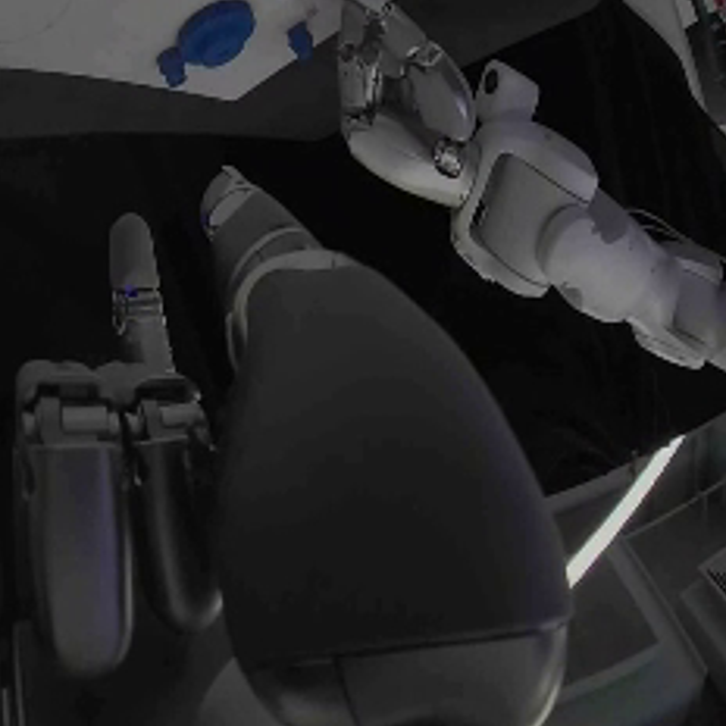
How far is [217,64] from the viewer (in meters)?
0.283

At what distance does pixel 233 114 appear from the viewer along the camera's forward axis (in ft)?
1.618

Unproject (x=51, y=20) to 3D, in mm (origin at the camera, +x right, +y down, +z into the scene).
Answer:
(-163, -157, 157)

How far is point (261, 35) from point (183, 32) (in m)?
0.095

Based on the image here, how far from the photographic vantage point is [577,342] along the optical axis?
1.179 metres

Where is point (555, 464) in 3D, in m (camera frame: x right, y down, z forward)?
(0.618, 0.256, 1.301)

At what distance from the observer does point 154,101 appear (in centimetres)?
34.3

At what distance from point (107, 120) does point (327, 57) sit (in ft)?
0.856

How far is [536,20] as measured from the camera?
59.2 centimetres

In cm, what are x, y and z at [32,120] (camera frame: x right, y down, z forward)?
(-25.7, -16.0, 24.1)

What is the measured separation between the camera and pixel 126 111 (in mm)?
327

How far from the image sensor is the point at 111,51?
21.9 centimetres

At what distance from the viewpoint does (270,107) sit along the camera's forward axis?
544 millimetres

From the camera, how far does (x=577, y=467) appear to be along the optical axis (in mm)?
1312
